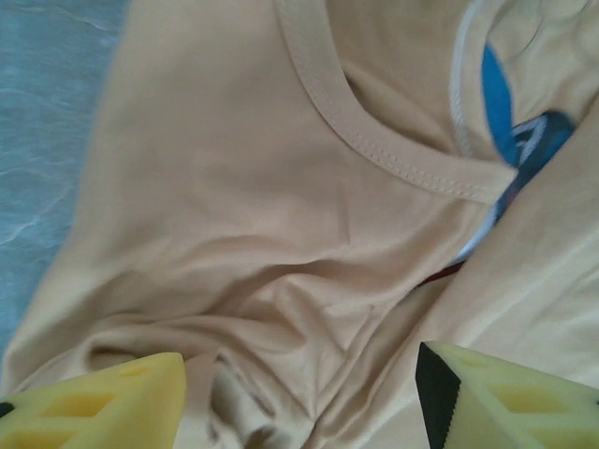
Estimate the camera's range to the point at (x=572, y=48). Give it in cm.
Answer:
About 14.8 centimetres.
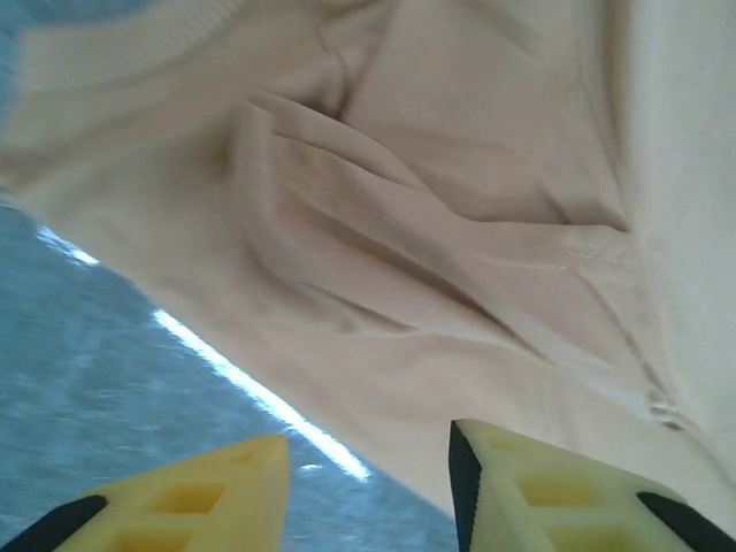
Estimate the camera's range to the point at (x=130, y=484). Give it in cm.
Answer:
About 6.9 centimetres.
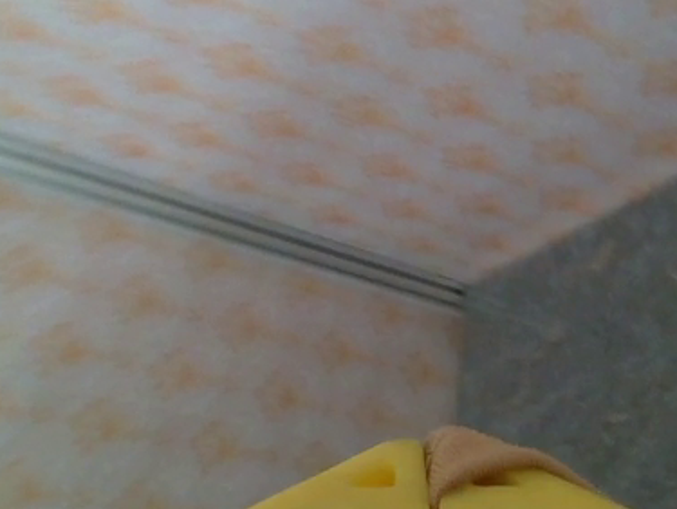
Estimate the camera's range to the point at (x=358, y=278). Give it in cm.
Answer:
About 96.0 centimetres.
